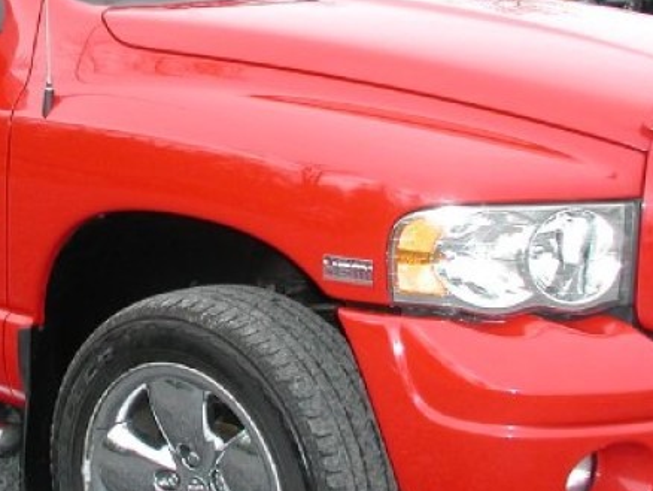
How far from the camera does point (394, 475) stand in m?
2.54

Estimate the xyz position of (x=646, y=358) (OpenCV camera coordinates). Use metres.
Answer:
(0.55, 0.20, 2.45)

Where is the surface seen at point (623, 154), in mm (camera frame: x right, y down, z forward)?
(517, -159, 2479)

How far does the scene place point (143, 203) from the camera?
108 inches

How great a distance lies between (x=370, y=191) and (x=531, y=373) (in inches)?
16.6

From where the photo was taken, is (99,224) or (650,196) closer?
(650,196)

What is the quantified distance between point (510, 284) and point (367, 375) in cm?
30

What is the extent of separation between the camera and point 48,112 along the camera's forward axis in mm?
2891

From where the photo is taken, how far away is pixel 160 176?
2698 millimetres

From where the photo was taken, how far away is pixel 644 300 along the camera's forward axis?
97.7 inches

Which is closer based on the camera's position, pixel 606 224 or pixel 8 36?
pixel 606 224

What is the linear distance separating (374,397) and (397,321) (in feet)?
0.49

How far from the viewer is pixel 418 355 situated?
7.96 ft

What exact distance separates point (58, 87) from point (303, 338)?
81 centimetres

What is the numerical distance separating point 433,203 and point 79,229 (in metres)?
0.86

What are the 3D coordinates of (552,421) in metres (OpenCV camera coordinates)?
(0.38, 0.30, 2.37)

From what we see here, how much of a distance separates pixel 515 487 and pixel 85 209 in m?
1.04

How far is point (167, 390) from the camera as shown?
278 centimetres

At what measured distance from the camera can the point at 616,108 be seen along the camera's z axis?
2.52m

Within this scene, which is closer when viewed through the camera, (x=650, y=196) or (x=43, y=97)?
(x=650, y=196)

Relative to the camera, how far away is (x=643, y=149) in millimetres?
2477
